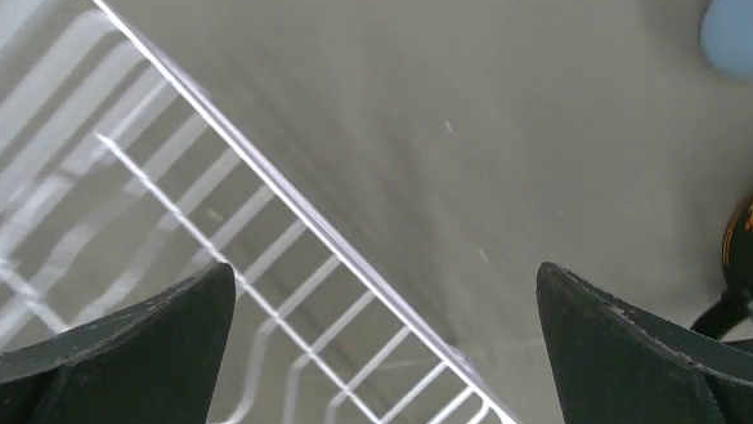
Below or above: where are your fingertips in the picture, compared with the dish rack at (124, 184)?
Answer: In the picture, the fingertips are below the dish rack at (124, 184).
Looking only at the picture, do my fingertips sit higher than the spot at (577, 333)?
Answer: Yes.
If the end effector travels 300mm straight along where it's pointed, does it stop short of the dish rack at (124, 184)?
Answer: No.
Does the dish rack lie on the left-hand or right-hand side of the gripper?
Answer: The dish rack lies to the gripper's left.
